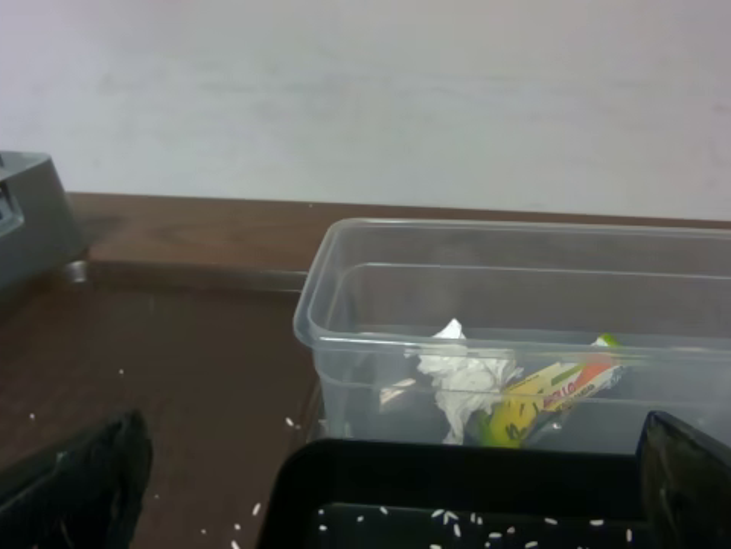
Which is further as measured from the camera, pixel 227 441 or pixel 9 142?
pixel 9 142

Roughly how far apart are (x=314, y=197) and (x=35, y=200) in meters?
0.29

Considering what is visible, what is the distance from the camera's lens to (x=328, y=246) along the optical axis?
0.30 m

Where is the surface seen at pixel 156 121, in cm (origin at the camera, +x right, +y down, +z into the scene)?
(-25.7, -18.9, 61.7)

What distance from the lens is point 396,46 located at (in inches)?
20.83

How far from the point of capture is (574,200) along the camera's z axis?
579mm

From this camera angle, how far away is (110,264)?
0.48 m

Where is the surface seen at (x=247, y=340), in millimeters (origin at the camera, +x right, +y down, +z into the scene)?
(-91, 52, 390)

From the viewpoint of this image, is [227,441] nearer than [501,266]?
Yes

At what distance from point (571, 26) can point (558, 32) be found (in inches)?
0.56

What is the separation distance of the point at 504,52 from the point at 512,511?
448 millimetres

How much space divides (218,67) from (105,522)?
0.57 metres

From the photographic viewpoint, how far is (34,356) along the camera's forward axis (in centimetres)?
38.1

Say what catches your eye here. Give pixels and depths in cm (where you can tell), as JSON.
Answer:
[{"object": "pale wall", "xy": [392, 92], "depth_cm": 55.4}, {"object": "tissue", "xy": [453, 380], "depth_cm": 24.3}, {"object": "clear tub", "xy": [363, 275]}]

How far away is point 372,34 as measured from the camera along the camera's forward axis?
1.730 feet

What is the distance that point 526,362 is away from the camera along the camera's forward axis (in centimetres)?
23.2

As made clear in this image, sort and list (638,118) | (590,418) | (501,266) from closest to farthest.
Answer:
1. (590,418)
2. (501,266)
3. (638,118)

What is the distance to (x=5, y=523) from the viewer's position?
6.5 centimetres
